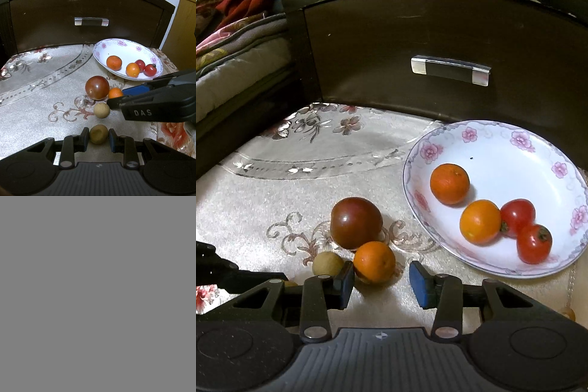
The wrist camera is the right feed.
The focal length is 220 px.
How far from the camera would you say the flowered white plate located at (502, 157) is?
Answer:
0.225 metres
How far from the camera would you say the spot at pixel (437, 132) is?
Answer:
0.226 metres
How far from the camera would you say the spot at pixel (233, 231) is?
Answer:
0.201 metres
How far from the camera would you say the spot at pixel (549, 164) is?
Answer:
0.197 metres
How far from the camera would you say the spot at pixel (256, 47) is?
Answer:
0.260 metres
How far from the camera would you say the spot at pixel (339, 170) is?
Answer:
0.249 metres
